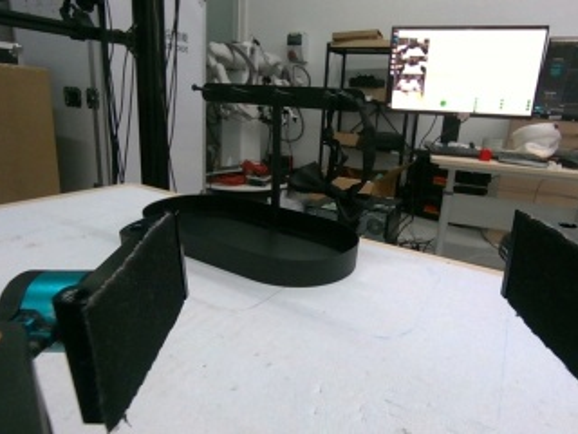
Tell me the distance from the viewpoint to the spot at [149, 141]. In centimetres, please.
144.7 cm
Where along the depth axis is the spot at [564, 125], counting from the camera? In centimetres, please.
175.4 cm
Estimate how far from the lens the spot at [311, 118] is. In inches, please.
137.0 in
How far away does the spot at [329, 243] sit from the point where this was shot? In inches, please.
19.9 in
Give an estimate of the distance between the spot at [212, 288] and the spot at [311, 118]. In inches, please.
127.9 in
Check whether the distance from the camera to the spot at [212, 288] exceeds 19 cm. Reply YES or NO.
YES
